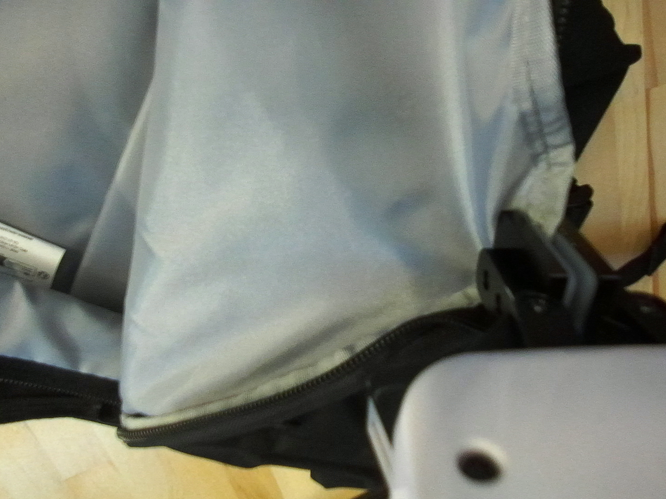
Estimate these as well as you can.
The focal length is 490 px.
Input: whether the point at (474, 400) is farther from the viewer than the point at (11, 229)
Output: no
Input: Estimate the real-world distance between the point at (80, 456) and the point at (474, 400). Measure in centimetres.
Output: ~29cm
Input: What's the depth to the point at (418, 395) (centimetres)?
Output: ~8cm
